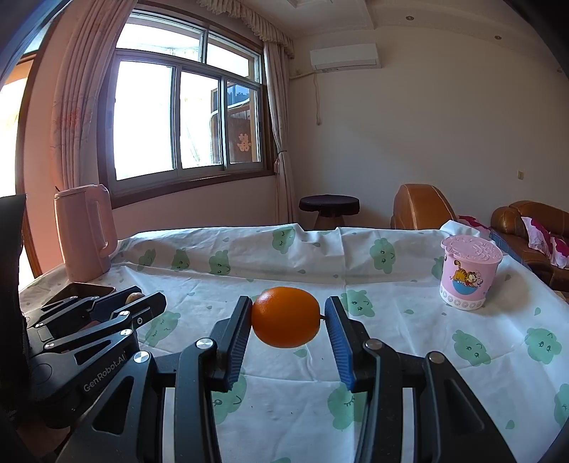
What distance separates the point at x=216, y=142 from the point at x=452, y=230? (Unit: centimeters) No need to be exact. 190
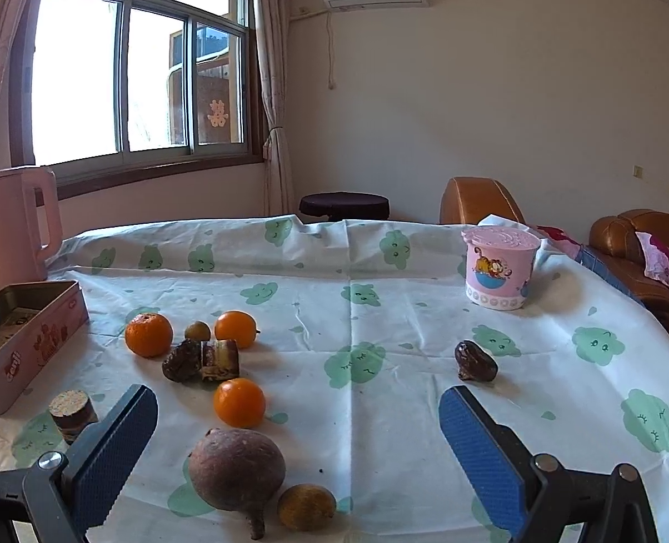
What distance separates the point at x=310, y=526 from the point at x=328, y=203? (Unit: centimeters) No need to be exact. 213
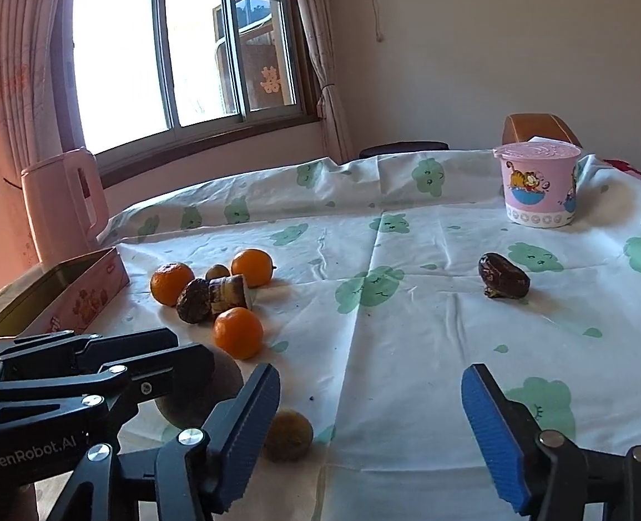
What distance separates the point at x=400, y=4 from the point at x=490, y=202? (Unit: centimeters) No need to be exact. 248
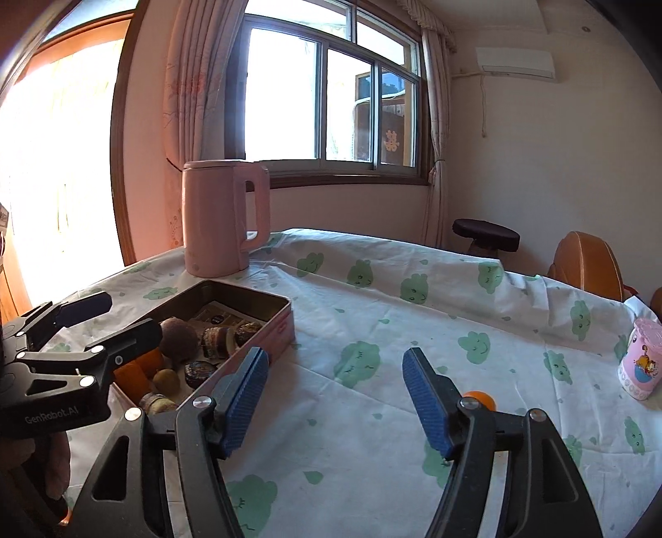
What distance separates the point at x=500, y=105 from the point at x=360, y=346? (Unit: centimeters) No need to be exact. 266
